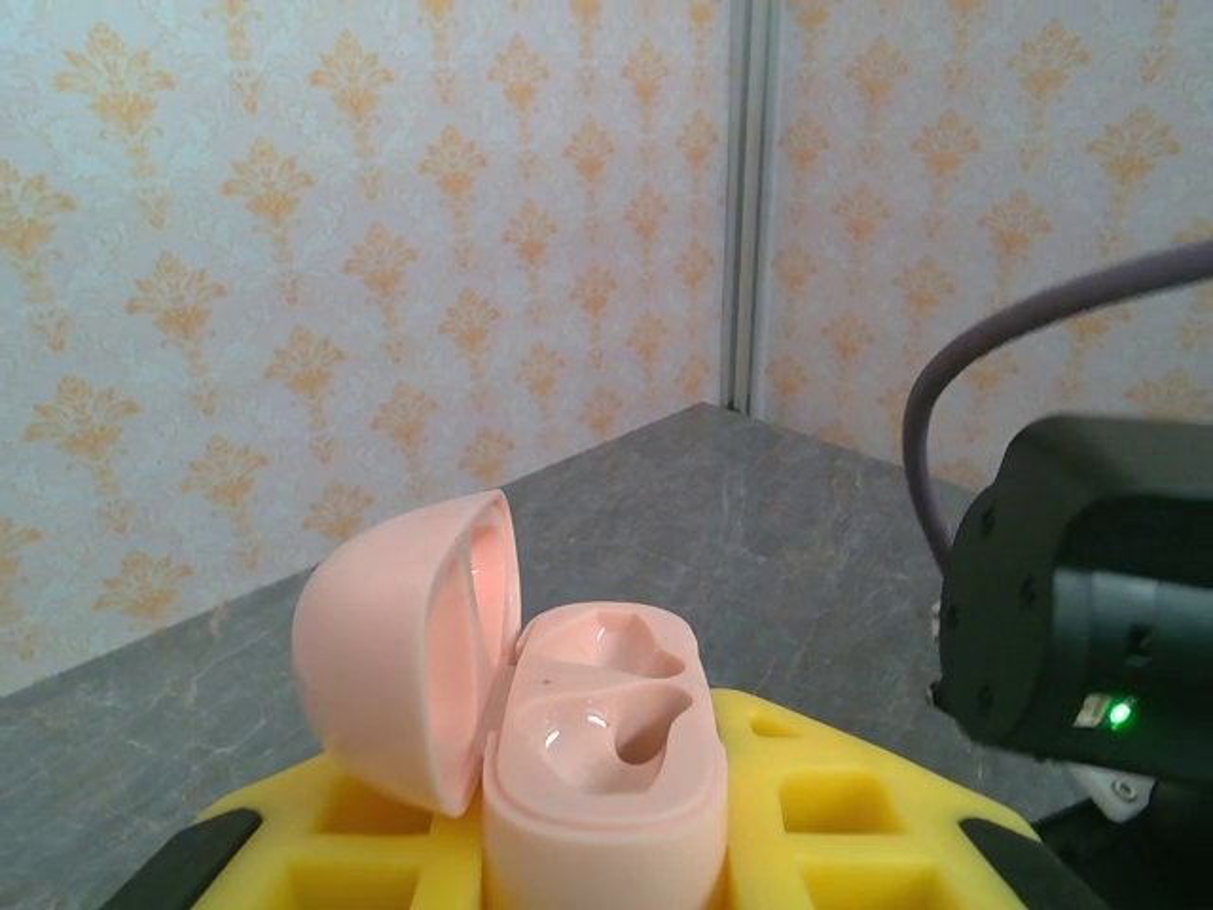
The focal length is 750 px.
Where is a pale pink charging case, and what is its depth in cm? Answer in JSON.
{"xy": [582, 721], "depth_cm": 7.1}
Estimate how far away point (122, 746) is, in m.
0.427
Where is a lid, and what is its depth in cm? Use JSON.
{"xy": [410, 615], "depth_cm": 5.9}
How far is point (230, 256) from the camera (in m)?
0.486
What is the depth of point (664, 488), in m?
0.683
